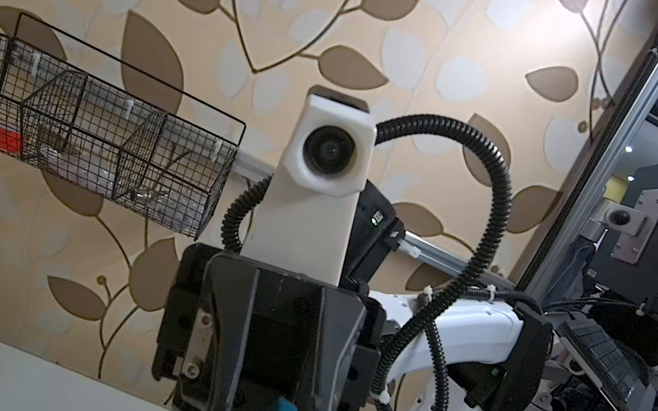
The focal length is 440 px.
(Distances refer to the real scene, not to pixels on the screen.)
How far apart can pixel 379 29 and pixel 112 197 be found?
45.2 cm

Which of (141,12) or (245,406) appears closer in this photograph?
(245,406)

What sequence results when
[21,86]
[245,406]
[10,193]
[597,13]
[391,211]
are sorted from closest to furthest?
[245,406], [391,211], [21,86], [10,193], [597,13]

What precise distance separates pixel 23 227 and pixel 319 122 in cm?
72.8

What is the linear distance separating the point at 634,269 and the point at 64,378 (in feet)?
2.951

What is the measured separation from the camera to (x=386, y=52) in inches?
27.44

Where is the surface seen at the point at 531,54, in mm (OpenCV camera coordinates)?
(305, -213, 723)

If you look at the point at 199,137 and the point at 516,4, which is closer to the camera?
the point at 199,137

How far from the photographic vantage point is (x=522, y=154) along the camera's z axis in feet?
2.461

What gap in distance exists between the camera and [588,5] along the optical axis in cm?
72.0

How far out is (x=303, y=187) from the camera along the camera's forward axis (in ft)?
0.621

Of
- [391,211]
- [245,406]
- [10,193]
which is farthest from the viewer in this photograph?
[10,193]

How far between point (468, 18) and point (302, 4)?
25.2cm

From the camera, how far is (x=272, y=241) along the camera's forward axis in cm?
19.8

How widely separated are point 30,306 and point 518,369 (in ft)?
2.511

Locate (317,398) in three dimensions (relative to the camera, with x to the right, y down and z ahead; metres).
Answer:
(-0.004, 0.059, 0.137)

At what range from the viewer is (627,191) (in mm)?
841

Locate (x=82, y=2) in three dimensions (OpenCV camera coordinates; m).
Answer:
(-0.370, -0.280, 0.633)

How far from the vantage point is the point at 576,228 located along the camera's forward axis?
29.56 inches

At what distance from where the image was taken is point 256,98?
686 mm

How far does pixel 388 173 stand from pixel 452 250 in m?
0.171

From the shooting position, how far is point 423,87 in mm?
712
